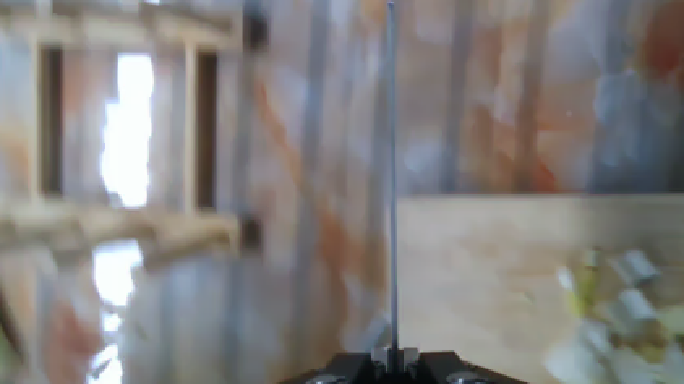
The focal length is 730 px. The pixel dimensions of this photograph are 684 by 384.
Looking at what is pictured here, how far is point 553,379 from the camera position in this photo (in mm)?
377

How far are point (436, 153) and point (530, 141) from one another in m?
0.052

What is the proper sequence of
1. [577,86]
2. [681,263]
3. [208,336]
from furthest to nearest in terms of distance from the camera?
[208,336] > [577,86] > [681,263]

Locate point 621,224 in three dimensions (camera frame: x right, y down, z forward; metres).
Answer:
(0.143, 0.017, 0.365)

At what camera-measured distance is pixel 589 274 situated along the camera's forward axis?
1.209 feet

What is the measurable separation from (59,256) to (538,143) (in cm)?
29.4

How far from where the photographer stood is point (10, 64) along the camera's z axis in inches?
18.22

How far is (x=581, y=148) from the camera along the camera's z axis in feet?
1.250

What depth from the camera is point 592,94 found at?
37.8cm

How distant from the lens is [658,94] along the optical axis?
1.210 ft

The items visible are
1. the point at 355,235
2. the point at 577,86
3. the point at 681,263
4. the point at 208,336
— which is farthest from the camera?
the point at 208,336

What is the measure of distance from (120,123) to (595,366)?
0.301 meters

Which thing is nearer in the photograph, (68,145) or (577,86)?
(577,86)

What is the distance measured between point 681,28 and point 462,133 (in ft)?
0.413

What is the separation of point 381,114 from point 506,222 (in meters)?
0.092

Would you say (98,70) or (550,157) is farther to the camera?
(98,70)

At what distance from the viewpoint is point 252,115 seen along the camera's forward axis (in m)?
0.427

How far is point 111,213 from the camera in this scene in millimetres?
454

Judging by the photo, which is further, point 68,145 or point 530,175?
point 68,145

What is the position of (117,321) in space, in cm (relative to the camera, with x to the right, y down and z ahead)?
(-13.3, 7.7, 45.7)

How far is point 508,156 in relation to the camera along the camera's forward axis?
39.1cm

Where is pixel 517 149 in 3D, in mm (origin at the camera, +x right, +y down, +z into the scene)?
(95, -23, 390)

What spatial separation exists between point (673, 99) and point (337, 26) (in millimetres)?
185
